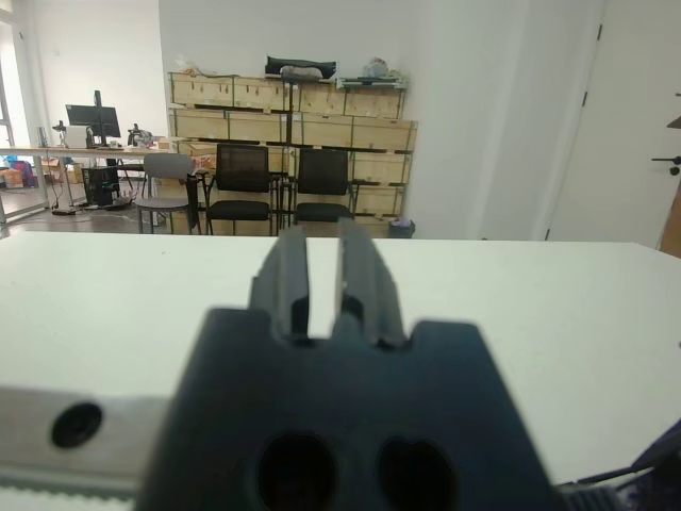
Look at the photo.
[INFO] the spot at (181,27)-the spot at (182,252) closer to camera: spot at (182,252)
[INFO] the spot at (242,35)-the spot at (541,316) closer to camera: spot at (541,316)
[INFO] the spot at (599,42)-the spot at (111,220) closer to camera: spot at (599,42)
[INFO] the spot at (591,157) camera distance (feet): 6.9
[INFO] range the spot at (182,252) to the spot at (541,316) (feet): 1.8
